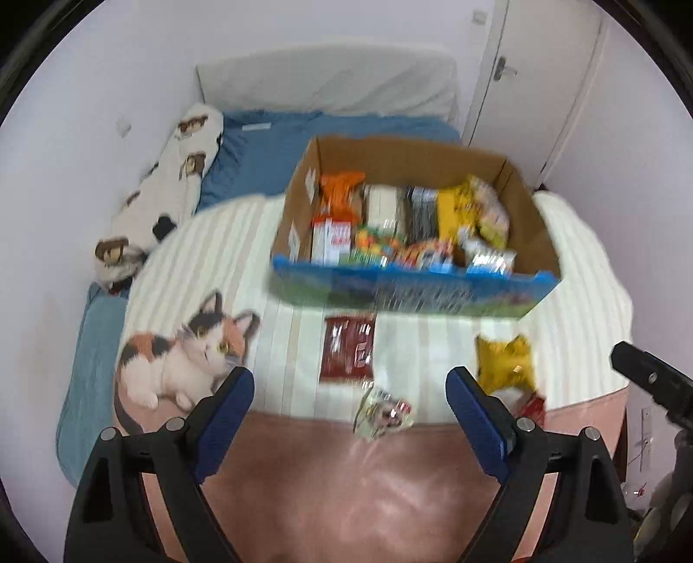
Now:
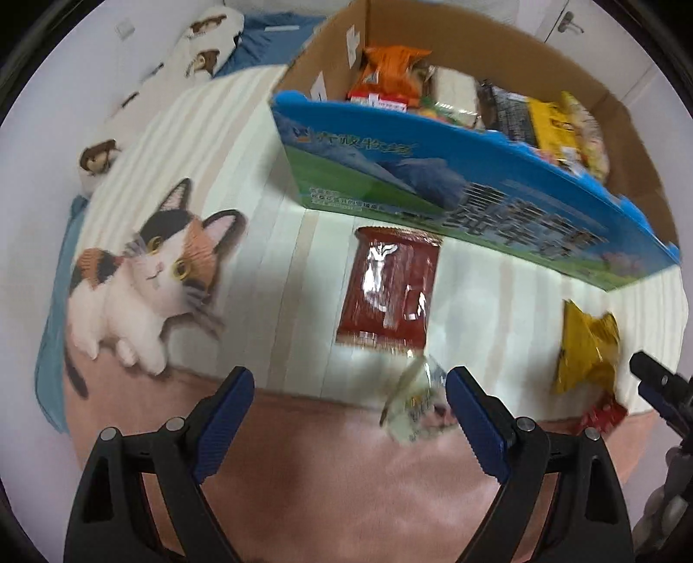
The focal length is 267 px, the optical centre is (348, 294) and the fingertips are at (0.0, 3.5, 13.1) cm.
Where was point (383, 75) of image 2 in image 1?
[332, 207]
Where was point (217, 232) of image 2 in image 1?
[243, 325]
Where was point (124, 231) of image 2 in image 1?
[173, 322]
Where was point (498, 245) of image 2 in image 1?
[413, 310]
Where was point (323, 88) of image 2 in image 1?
[295, 231]
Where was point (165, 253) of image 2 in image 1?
[210, 338]
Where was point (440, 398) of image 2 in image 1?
[384, 407]
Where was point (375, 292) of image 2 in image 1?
[337, 353]
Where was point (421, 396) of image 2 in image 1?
[373, 407]
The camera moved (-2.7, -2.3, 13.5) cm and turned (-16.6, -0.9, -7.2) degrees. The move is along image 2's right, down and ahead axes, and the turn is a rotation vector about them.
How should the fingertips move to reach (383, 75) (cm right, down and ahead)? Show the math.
Same point in image 1: (332, 207)
Lens distortion: too large to triangulate
Estimated depth ≈ 19.1 cm
Right of the camera ≈ 3.4 cm
Down from the camera ≈ -21.1 cm
From the fingertips = (right, down, depth) - fingertips = (3.4, -21.1, 19.1) - (0.0, 3.5, 13.1) = (3.4, -24.6, 6.0) cm
Between the fingers? no
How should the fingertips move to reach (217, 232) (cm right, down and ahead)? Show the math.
Same point in image 1: (243, 325)
Lens distortion: too large to triangulate
Estimated depth ≈ 17.5 cm
Right of the camera ≈ -9.6 cm
Down from the camera ≈ -4.6 cm
From the fingertips = (right, down, depth) - fingertips = (-9.6, -4.6, 17.5) - (0.0, 3.5, 13.1) = (-9.6, -8.1, 4.4) cm
Between the fingers? no
